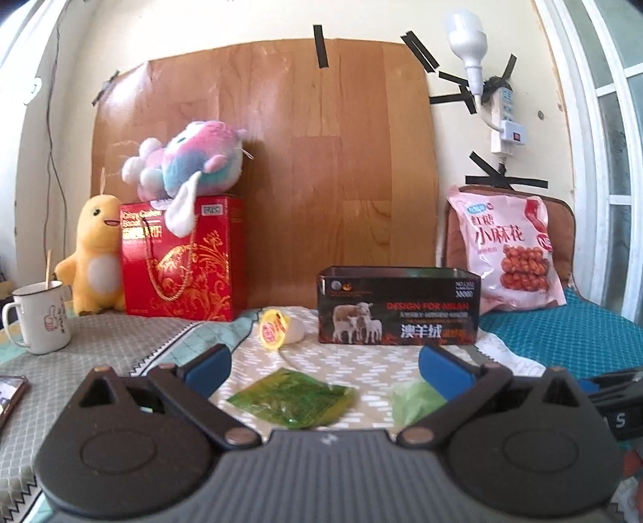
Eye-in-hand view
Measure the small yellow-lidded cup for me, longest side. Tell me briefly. At its longest, the small yellow-lidded cup measures roughly 0.058 meters.
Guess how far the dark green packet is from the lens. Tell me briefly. In camera coordinates, the dark green packet has a depth of 0.221 meters.
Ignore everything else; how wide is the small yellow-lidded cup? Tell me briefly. Edge to edge, the small yellow-lidded cup spans 0.040 meters.
